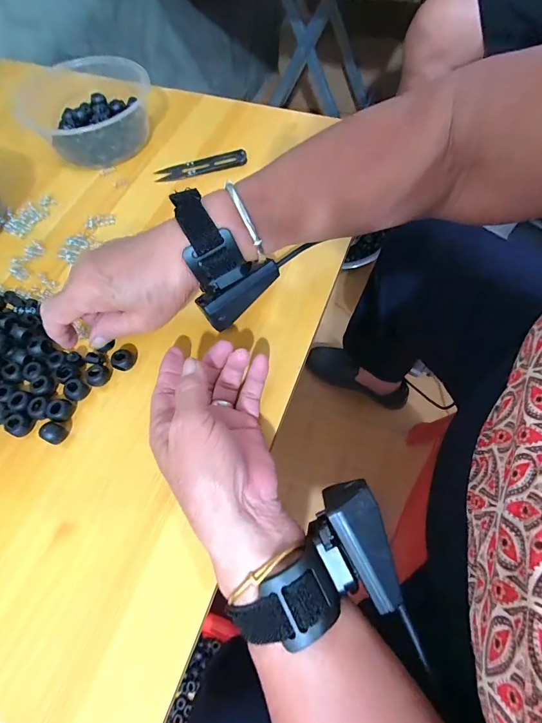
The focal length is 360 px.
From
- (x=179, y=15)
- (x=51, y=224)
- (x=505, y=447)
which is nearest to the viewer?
(x=505, y=447)

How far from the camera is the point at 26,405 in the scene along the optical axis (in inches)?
10.67

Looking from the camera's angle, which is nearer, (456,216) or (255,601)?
(255,601)

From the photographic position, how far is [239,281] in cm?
28.1

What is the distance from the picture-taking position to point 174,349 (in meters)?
0.27

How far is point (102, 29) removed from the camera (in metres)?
0.62

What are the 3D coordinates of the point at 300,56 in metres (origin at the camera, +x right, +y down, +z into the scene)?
(0.074, -0.766, 0.913)

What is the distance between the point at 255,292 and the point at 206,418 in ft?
0.42

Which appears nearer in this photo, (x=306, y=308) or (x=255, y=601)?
(x=255, y=601)

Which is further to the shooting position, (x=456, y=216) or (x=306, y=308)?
(x=306, y=308)

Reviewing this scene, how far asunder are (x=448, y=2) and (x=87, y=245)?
639 millimetres

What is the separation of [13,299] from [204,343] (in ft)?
0.58

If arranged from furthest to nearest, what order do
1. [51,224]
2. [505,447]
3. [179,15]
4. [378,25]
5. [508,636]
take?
1. [378,25]
2. [179,15]
3. [51,224]
4. [505,447]
5. [508,636]

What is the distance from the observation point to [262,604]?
0.589ft

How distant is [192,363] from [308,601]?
148 millimetres

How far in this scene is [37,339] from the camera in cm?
28.5

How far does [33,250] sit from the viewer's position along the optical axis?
0.35m

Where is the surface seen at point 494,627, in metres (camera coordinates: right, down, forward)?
(0.100, 0.118, 0.162)

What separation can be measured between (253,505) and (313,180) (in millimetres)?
204

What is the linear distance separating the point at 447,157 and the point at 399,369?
47.9 cm

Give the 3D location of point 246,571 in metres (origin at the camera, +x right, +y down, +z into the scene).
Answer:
(-0.013, 0.107, 0.185)

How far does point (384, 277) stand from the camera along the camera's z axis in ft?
1.46

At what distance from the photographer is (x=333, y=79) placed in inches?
39.24
